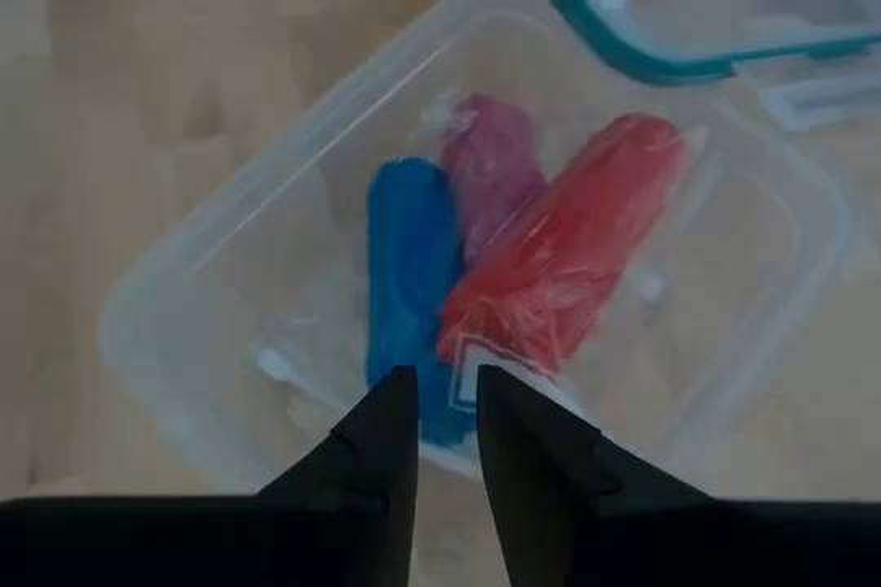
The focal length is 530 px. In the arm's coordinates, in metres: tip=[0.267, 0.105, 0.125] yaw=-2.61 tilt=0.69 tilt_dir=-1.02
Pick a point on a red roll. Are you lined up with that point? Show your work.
Red roll: pixel (571, 245)
Where the gripper would land if lowered vertically: (427, 434)
Gap right in the picture ≈ 0.043 m
Gap up in the picture ≈ 0.052 m
Picture right, in the arm's axes = (cos(yaw), sin(yaw)) = (cos(-2.61), sin(-2.61)) = (-0.862, -0.507)
Picture up, in the arm's axes = (-sin(yaw), cos(yaw)) = (0.507, -0.862)
Move = gap right × picture right + gap up × picture up = 0.043 × (-0.862, -0.507) + 0.052 × (0.507, -0.862) = (-0.011, -0.067) m
New position = tip + move = (0.267, 0.105) + (-0.011, -0.067) = (0.256, 0.038) m
Length of the move = √((-0.011)² + (-0.067)²) = 0.068 m
Lined up (within 0.02 m)? 0.068 ≥ 0.02, so no
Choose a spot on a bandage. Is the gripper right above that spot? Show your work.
Bandage: pixel (408, 279)
Where the gripper would land if lowered vertically: (427, 434)
Gap right in the picture ≈ -0.008 m
Gap up in the picture ≈ 0.049 m
Picture right, in the arm's axes = (cos(yaw), sin(yaw)) = (cos(-2.61), sin(-2.61)) = (-0.862, -0.507)
Picture up, in the arm's axes = (-sin(yaw), cos(yaw)) = (0.507, -0.862)
Move = gap right × picture right + gap up × picture up = -0.008 × (-0.862, -0.507) + 0.049 × (0.507, -0.862) = (0.032, -0.038) m
New position = tip + move = (0.267, 0.105) + (0.032, -0.038) = (0.299, 0.067) m
Length of the move = √(0.032² + (-0.038)²) = 0.050 m
Lined up (within 0.02 m)? 0.050 ≥ 0.02, so no
